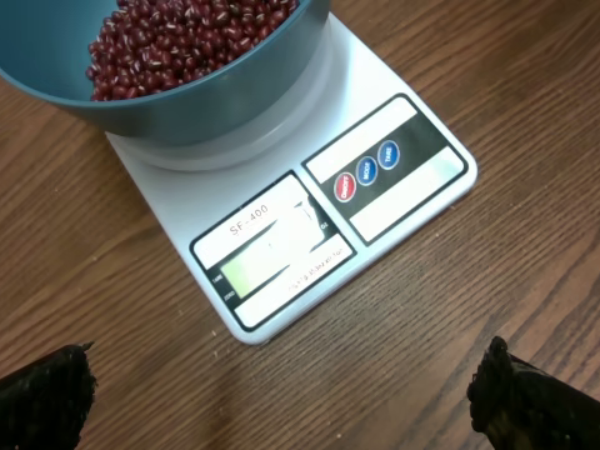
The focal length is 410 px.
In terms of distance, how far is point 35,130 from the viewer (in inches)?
10.69

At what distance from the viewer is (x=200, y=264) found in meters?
0.206

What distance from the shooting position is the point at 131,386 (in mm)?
210

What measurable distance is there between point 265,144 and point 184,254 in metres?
0.071

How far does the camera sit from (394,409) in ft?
0.631

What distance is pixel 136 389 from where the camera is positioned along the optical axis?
0.209 m

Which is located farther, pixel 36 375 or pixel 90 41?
pixel 90 41

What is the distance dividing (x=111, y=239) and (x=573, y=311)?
0.816 ft

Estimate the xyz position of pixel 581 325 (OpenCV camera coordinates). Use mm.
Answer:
(134, 48, 194)

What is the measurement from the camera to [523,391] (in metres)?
0.081

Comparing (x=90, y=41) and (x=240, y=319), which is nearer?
(x=240, y=319)

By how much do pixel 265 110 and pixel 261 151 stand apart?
23mm

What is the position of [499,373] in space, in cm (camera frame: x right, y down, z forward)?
(4.4, 3.3, 9.1)

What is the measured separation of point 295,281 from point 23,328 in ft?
0.535

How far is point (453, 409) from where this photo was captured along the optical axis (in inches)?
7.46

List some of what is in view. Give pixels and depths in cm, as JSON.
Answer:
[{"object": "white scale", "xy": [389, 206], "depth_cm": 20.7}, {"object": "blue bowl", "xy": [203, 100], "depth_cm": 15.0}]

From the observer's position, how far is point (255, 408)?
200 mm

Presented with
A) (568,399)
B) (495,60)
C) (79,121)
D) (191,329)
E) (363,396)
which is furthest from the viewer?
(79,121)
